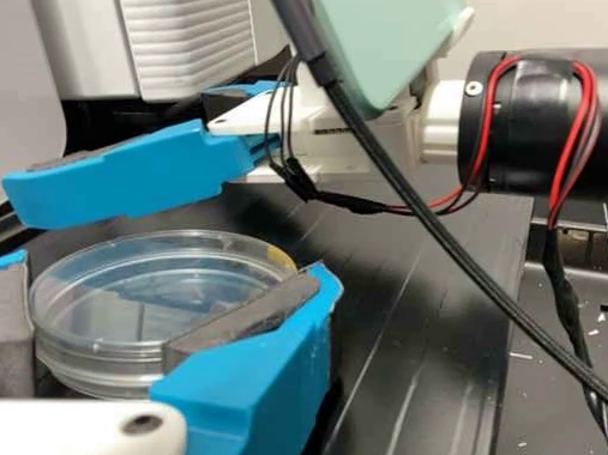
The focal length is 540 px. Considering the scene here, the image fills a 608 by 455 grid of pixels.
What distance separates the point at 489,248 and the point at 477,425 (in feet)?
0.379

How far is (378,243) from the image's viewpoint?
0.895 ft

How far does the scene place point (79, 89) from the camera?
0.373 m

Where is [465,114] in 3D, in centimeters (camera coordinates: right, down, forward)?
(5.8, -4.1, 19.4)

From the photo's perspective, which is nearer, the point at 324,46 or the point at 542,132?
the point at 324,46

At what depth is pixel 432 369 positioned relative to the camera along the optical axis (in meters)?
0.189

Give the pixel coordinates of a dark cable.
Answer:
[481, 280]

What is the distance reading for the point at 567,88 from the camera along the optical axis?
0.581 ft

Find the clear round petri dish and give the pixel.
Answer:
(157,292)

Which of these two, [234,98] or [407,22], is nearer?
[407,22]

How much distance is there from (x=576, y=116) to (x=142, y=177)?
6.67 inches

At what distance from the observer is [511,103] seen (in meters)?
0.185

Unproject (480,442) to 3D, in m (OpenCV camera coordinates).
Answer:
(0.053, 0.064, 0.161)

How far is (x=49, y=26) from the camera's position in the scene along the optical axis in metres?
0.350

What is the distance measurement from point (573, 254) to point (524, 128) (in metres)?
0.358

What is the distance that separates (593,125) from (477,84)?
0.136 feet

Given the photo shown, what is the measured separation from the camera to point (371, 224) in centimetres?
29.3

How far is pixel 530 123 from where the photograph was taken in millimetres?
182

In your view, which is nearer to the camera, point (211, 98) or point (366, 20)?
point (366, 20)
